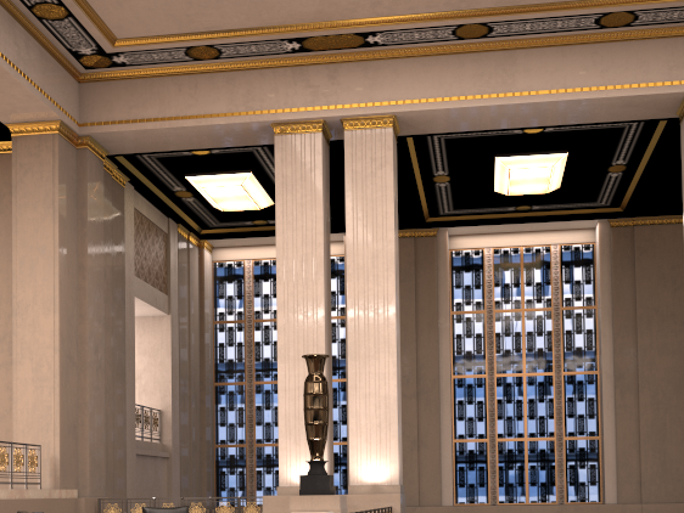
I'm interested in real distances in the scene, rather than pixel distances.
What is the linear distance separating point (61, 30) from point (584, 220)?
11265mm

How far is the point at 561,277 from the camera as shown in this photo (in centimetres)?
2245

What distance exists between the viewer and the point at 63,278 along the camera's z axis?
15537 mm

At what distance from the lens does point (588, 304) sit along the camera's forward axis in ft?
73.0

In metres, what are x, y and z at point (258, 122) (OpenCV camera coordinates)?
(-1.21, -1.90, 16.03)

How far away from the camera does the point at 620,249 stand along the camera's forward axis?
21.8 meters

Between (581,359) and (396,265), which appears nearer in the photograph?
(396,265)

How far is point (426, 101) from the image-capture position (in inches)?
618

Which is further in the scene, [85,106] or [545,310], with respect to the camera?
[545,310]

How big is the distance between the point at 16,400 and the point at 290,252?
4.45 m

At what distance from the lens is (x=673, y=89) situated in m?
15.3

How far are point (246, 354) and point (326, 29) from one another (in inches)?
372

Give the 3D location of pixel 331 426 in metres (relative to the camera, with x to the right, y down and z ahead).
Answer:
(-0.15, 2.47, 15.61)

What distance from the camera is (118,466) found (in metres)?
17.1

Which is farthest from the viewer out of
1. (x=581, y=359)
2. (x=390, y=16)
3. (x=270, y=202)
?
(x=581, y=359)

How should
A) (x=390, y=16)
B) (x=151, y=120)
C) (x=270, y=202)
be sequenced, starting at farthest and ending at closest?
(x=270, y=202) > (x=151, y=120) > (x=390, y=16)

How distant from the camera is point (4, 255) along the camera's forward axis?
1629cm

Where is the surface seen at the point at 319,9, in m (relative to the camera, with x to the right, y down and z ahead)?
(-0.30, -3.17, 14.81)

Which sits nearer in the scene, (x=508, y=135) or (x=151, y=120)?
(x=151, y=120)

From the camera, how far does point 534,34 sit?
1553 centimetres

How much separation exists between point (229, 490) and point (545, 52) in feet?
37.8

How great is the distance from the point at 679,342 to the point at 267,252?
28.5 ft

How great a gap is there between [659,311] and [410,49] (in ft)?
28.3
